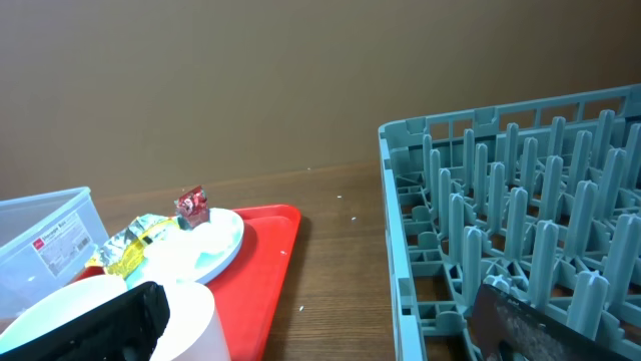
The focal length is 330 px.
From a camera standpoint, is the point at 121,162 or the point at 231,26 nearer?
the point at 231,26

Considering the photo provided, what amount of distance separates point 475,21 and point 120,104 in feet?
2.141

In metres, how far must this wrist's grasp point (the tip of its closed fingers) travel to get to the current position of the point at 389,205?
0.202

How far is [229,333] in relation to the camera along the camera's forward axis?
1.052 ft

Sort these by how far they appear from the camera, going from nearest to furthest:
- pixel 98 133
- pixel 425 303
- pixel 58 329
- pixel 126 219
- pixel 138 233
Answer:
pixel 58 329, pixel 425 303, pixel 138 233, pixel 126 219, pixel 98 133

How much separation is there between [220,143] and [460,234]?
488 mm

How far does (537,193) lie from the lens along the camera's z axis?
0.400 meters

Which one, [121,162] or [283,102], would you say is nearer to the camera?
[283,102]

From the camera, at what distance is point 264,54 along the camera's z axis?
56.2 cm

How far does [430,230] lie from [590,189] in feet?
0.517

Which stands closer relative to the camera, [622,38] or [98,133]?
[622,38]

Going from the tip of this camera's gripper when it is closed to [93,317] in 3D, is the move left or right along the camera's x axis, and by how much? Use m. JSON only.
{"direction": "left", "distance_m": 0.048}

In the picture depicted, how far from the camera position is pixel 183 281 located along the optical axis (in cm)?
38.6

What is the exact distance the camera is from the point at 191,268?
1.359 feet

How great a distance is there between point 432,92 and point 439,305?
394 mm

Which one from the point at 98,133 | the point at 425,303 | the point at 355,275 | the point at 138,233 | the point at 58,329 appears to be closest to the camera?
the point at 58,329

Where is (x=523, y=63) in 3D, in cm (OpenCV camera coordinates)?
(33.6, -18.9, 52.5)

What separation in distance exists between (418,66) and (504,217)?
294mm

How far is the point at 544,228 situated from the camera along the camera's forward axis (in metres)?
0.236

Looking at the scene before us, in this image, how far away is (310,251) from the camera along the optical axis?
0.415m

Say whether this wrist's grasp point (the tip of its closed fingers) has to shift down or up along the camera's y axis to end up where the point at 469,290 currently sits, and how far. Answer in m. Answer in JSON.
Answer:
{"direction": "down", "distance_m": 0.058}

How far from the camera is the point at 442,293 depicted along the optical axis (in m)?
0.310

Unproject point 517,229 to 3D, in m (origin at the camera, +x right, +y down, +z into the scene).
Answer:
(0.186, 0.046, 0.301)

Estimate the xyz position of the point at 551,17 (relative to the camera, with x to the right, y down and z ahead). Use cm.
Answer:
(35.8, -24.7, 49.2)

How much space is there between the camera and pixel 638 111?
417 mm

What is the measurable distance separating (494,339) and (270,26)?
0.559 meters

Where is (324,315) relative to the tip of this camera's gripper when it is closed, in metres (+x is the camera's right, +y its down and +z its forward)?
(0.007, 0.100, 0.226)
